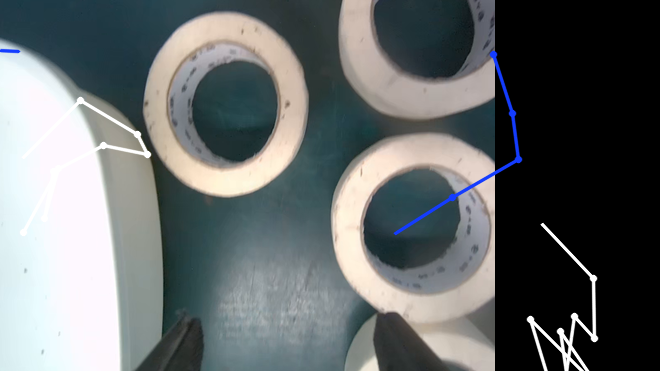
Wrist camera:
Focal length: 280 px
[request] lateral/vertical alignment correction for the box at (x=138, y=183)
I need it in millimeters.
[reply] 101 millimetres left, 0 millimetres up
